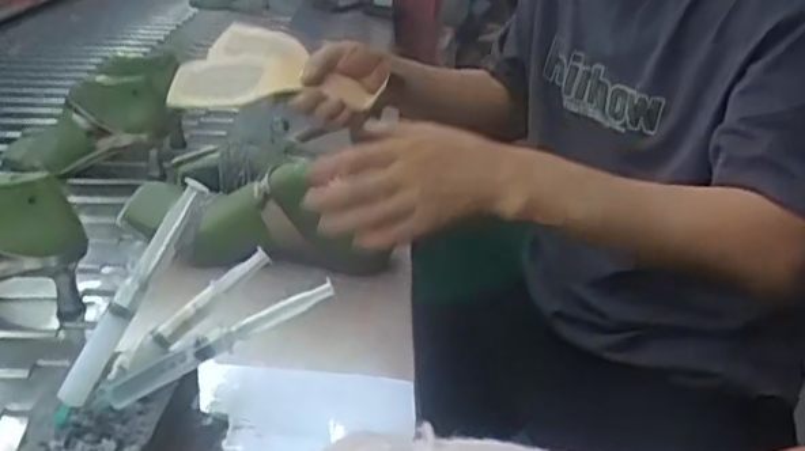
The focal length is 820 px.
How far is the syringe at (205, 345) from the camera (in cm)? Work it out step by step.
Edge pixels: (98, 401), (332, 284)
Actual size ≈ 16.7 cm
Apparent size = √((332 - 98)² + (401 - 284)²) = 262 px
Depth = focal length × actual size / apparent size = 820 × 16.7 / 262 = 52.3 cm
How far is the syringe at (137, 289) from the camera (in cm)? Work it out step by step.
Edge pixels: (199, 182), (65, 407)
Actual size ≈ 15.7 cm
Apparent size = √((199 - 65)² + (407 - 182)²) = 262 px
Depth = focal length × actual size / apparent size = 820 × 15.7 / 262 = 49.1 cm
